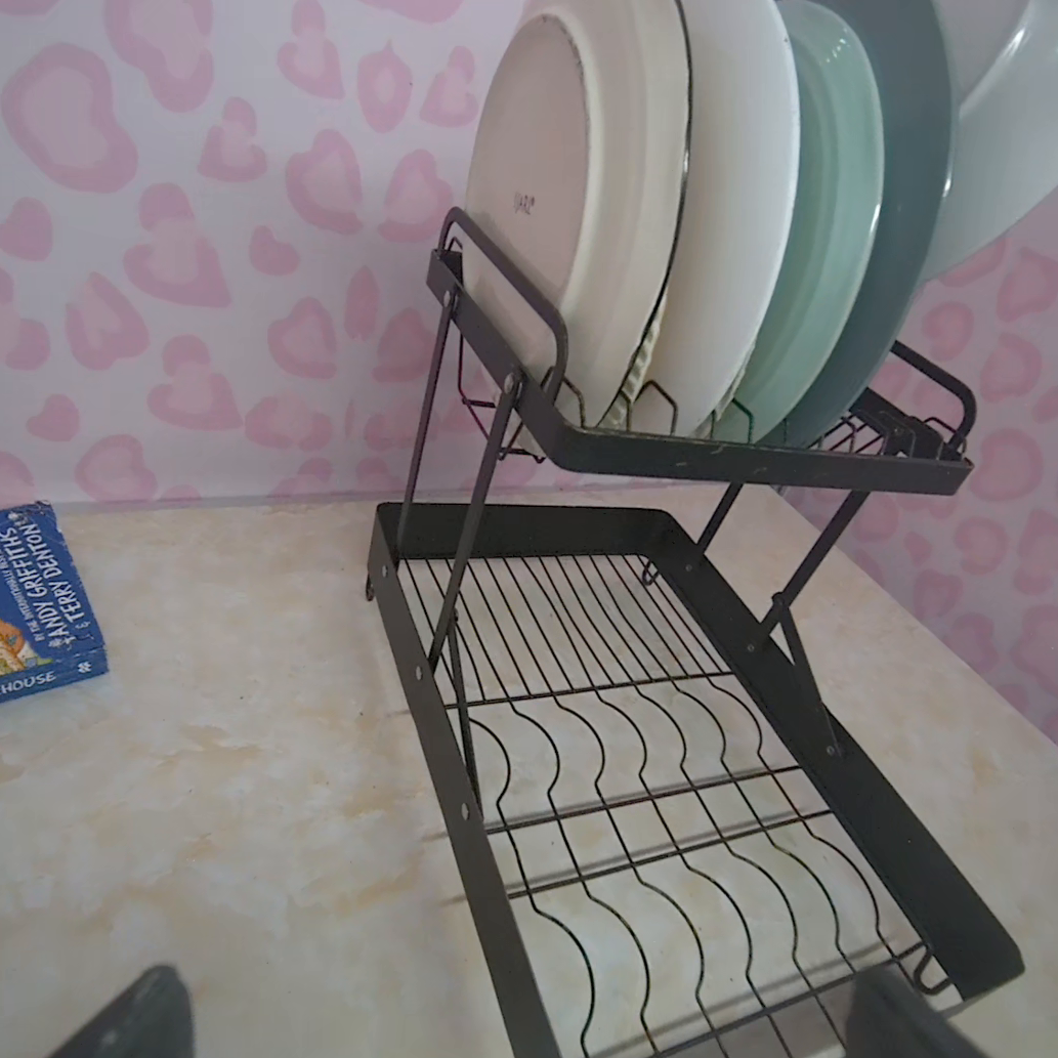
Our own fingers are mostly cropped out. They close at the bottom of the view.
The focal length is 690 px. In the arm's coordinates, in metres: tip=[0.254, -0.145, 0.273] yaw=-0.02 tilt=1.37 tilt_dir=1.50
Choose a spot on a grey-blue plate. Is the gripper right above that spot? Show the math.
Grey-blue plate: at (888, 288)
Where the gripper would land: below the image
Error right in the image ≈ 0.149 m
Error up in the image ≈ 0.256 m
Image right, in the arm's axes = (cos(yaw), sin(yaw)) = (cos(-0.02), sin(-0.02)) = (1.000, -0.020)
Image up, in the arm's axes = (-sin(yaw), cos(yaw)) = (0.020, 1.000)
Move = error right * image right + error up * image up = 0.149 * (1.000, -0.020) + 0.256 * (0.020, 1.000) = (0.154, 0.253) m
New position = tip + move = (0.254, -0.145) + (0.154, 0.253) = (0.408, 0.108) m
Length of the move = sqrt(0.154^2 + 0.253^2) = 0.296 m
Lined up (within 0.02 m)? 0.296 >= 0.02, so no
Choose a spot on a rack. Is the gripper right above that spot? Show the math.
Rack: at (696, 859)
Where the gripper would land: below the image
Error right in the image ≈ 0.200 m
Error up in the image ≈ 0.216 m
Image right, in the arm's axes = (cos(yaw), sin(yaw)) = (cos(-0.02), sin(-0.02)) = (1.000, -0.020)
Image up, in the arm's axes = (-sin(yaw), cos(yaw)) = (0.020, 1.000)
Move = error right * image right + error up * image up = 0.200 * (1.000, -0.020) + 0.216 * (0.020, 1.000) = (0.204, 0.212) m
New position = tip + move = (0.254, -0.145) + (0.204, 0.212) = (0.458, 0.067) m
Length of the move = sqrt(0.204^2 + 0.212^2) = 0.294 m
Lined up (within 0.02 m)? 0.294 >= 0.02, so no
